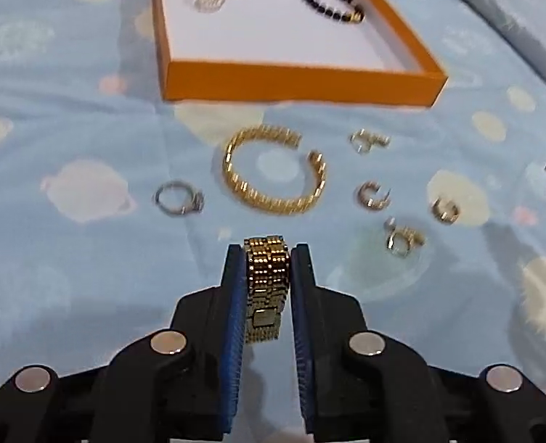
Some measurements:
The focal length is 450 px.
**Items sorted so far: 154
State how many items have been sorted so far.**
154 items

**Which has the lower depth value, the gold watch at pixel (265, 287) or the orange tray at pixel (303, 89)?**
The gold watch

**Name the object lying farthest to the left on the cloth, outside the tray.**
A silver-coloured ring

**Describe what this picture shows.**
A black gripper holds a gold watch-like band above a light blue patterned cloth, with a gold bracelet, a ring and other small pieces of jewellery laid out near an orange-edged tray with a white inside.

